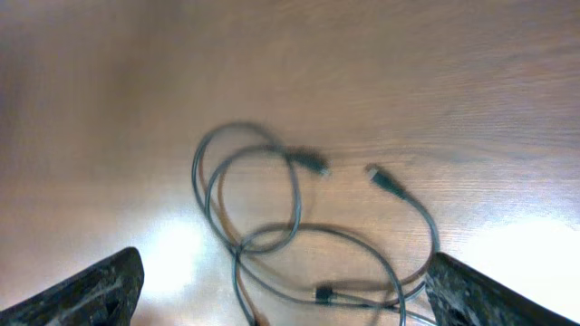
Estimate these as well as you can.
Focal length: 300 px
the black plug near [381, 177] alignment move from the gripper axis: right by 9.9 cm and down by 7.4 cm
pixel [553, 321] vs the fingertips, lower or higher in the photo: lower
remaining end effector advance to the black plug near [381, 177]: 20.6 cm
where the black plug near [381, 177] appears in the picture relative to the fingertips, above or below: above
